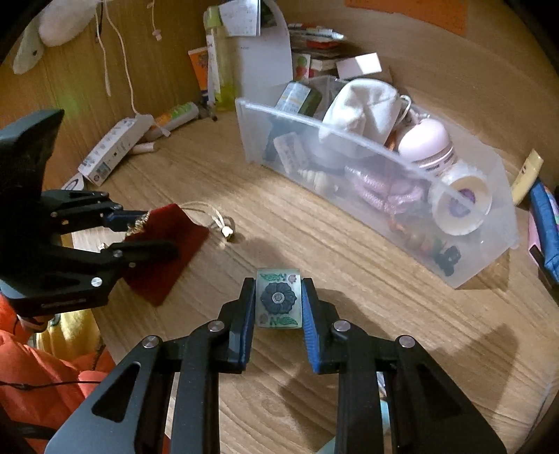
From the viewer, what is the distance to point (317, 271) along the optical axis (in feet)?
0.495

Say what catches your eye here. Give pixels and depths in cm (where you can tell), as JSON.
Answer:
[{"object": "flower tile", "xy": [278, 299], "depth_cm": 11.1}, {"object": "clear bin", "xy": [482, 265]}]

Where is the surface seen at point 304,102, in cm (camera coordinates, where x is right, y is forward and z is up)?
(2.8, 18.5, 12.9)

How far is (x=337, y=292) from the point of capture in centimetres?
14.0

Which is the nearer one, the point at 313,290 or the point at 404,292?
the point at 313,290

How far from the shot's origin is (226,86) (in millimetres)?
315

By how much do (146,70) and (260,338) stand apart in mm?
452

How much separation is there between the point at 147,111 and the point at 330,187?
0.382 m

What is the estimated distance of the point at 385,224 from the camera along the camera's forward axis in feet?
0.505

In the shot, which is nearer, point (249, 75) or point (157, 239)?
point (157, 239)

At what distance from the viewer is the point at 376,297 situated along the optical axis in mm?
135

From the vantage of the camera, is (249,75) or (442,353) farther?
(249,75)

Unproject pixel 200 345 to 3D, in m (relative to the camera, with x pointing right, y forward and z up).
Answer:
(-0.027, 0.065, -0.040)

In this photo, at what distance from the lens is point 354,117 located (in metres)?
0.121

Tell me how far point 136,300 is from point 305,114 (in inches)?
9.00

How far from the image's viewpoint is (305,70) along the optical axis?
257 millimetres

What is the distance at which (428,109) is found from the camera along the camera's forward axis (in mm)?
251

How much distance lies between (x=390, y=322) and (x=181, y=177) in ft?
0.831
